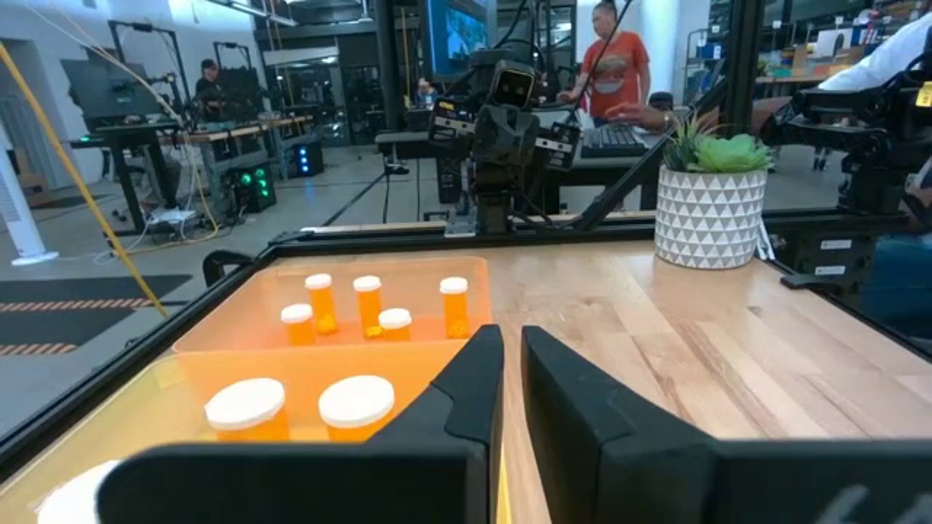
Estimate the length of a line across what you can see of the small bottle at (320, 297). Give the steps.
Physical size ≈ 6.6 cm
Edge pixels: (317, 274), (325, 333)
Size in pixels = √((325 - 317)² + (333 - 274)²) = 60 px
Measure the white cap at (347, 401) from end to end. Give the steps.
Physical size ≈ 4.4 cm
Edge pixels: (319, 401), (393, 401)
Size in pixels = 393 - 319 = 74 px
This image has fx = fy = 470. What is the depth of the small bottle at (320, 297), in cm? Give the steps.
Depth = focal length · physical size / size in pixels = 470 · 6.6 / 60 = 51.7 cm
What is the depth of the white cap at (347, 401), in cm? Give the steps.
Depth = focal length · physical size / size in pixels = 470 · 4.4 / 74 = 27.9 cm
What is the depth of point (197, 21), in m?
4.638
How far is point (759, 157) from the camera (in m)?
0.570
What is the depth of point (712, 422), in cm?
34.1
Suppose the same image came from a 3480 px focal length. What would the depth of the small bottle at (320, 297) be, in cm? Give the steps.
Depth = focal length · physical size / size in pixels = 3480 · 6.6 / 60 = 382.8 cm
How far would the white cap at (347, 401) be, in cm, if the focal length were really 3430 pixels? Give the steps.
Depth = focal length · physical size / size in pixels = 3430 · 4.4 / 74 = 203.9 cm
